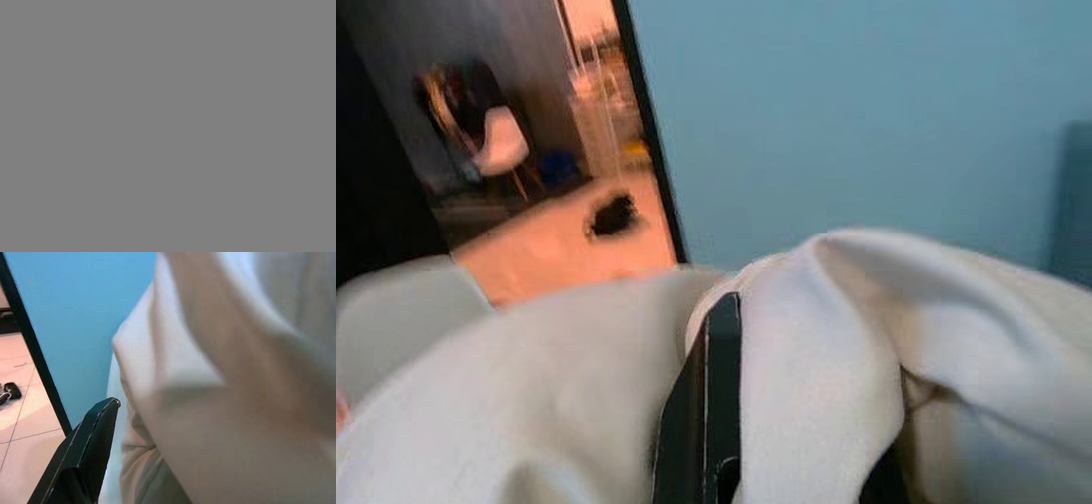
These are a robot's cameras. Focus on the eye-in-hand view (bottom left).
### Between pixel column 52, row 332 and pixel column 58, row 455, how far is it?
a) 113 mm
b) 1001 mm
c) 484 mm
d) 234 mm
c)

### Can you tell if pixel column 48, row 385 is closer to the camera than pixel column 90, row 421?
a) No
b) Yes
a)

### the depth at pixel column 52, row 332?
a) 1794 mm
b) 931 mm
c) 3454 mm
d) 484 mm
d)

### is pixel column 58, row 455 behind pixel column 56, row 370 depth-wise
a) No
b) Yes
a)

